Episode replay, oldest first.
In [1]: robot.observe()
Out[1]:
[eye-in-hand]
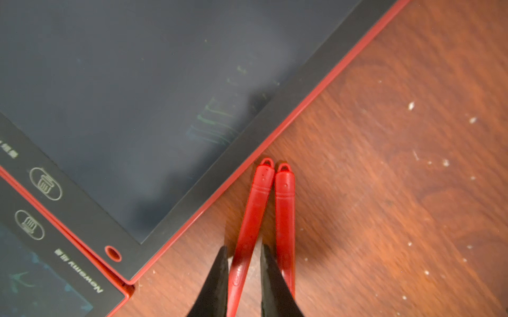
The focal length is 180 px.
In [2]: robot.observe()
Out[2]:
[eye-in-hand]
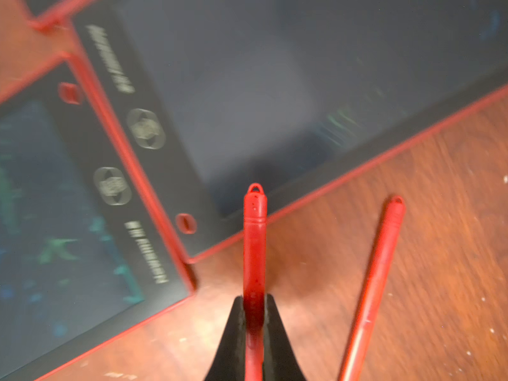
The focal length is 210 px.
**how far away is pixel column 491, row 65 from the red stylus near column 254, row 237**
14.5 cm.

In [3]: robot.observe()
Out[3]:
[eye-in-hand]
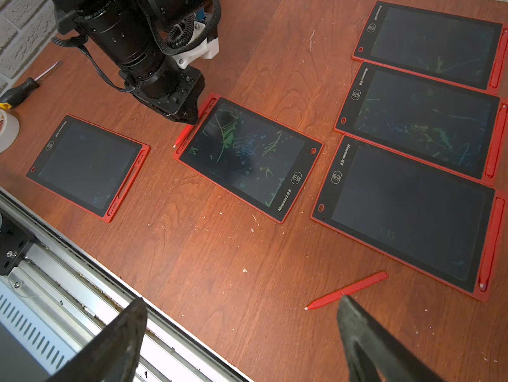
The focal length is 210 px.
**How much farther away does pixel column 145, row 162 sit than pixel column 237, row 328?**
8.0 cm.

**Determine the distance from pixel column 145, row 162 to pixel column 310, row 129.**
29.1 cm.

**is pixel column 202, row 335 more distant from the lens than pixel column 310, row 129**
No.

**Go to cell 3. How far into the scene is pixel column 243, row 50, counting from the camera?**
41.7 cm.

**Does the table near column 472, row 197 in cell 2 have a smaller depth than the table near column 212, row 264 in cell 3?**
Yes.

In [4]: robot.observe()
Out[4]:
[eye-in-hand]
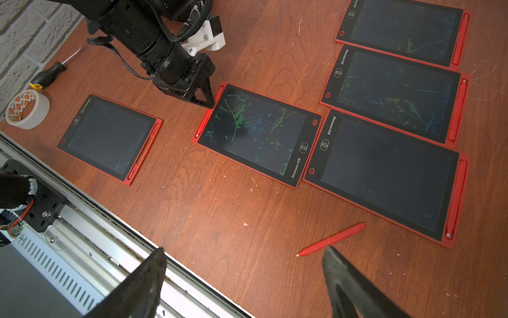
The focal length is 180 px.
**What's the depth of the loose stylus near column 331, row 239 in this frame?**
27.9 cm.

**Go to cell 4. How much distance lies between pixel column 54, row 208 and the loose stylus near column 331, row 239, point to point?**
51.4 cm.

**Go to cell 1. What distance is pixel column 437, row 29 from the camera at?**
6.7 cm.

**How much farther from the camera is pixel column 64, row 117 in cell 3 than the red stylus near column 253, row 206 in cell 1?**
33.3 cm.

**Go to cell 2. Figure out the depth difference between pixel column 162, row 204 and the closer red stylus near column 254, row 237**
3.4 cm.

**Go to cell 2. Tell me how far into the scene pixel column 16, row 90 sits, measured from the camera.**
12.0 cm.

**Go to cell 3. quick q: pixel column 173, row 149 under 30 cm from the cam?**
No.

